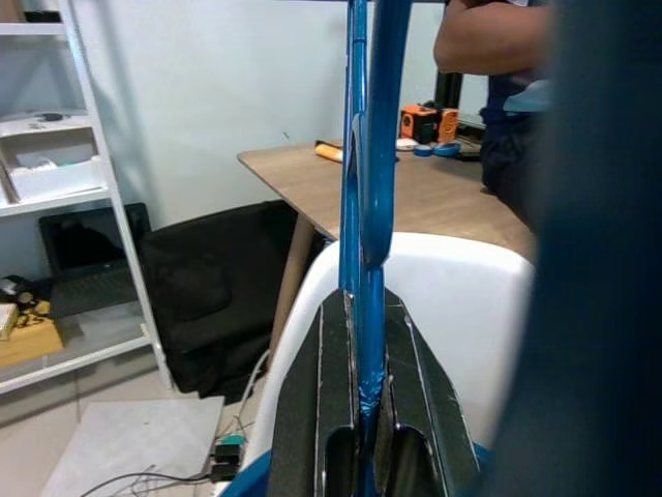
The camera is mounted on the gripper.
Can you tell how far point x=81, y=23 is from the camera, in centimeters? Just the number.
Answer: 102.2
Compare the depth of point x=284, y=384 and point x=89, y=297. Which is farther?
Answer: point x=89, y=297
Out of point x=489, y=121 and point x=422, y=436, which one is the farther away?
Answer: point x=489, y=121
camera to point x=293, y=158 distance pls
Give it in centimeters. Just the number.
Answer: 93.2
